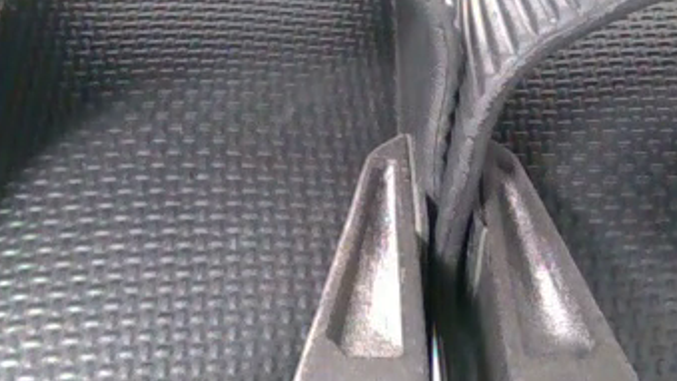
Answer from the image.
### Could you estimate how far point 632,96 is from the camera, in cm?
Its depth is about 13.9 cm.

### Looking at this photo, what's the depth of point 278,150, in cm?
14.0 cm from the camera.

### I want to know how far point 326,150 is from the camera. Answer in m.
Estimated at 0.140 m.

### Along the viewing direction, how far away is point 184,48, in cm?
Roughly 14.9 cm.

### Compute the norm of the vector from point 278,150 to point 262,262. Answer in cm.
Somewhere around 2.6 cm.

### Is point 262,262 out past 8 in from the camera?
No.

